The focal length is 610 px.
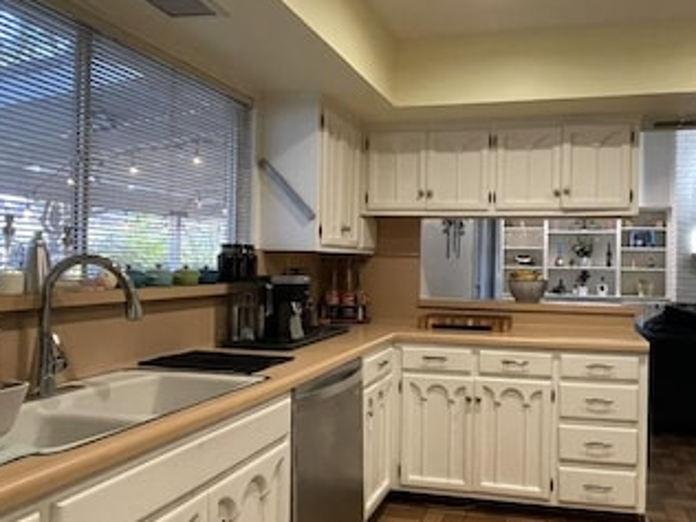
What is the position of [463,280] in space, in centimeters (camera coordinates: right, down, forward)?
(72, 12, 362)

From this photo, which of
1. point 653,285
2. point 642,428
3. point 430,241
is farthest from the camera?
point 653,285

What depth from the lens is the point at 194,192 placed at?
277 centimetres

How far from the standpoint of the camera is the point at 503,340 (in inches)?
115

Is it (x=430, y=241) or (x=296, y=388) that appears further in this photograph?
(x=430, y=241)

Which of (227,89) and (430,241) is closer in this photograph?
(227,89)

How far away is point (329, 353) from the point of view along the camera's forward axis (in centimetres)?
246

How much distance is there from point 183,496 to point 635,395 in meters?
2.13

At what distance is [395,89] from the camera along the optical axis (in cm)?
318

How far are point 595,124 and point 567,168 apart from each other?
28 centimetres

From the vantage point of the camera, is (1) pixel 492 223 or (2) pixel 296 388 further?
(1) pixel 492 223

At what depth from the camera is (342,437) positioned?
2371 mm

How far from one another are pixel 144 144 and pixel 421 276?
70.4 inches

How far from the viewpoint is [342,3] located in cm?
249

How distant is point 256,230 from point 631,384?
1.97 m

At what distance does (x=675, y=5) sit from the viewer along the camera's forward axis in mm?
2528

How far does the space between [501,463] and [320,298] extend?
142cm

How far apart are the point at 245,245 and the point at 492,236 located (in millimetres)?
1550

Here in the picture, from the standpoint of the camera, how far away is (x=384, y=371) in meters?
2.91

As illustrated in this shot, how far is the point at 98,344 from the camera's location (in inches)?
83.2

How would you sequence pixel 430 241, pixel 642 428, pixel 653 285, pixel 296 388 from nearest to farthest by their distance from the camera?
pixel 296 388
pixel 642 428
pixel 430 241
pixel 653 285

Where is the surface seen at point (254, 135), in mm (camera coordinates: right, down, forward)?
(-428, -615, 3127)

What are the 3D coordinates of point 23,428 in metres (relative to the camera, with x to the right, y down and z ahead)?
(-0.77, 0.41, 1.63)
